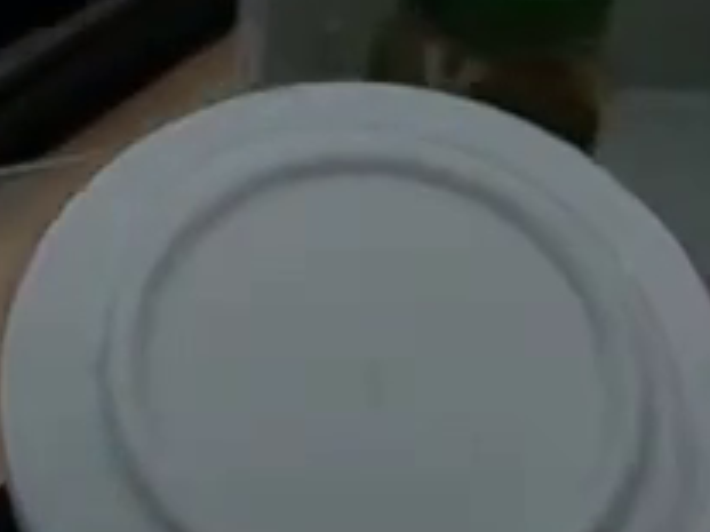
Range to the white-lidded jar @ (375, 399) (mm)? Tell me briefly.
The white-lidded jar @ (375, 399) lies at roughly 67 mm from the camera.

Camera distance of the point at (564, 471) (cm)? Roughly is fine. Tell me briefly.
The distance between the lens and the point at (564, 471) is 7 cm.

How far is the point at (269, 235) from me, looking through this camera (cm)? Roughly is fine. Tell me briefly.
Seen from the camera, the point at (269, 235) lies at a depth of 7 cm.

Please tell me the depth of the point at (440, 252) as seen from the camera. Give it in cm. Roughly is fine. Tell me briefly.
The camera is separated from the point at (440, 252) by 7 cm.

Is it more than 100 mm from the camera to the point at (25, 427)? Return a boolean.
False

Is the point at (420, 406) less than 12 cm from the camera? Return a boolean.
True

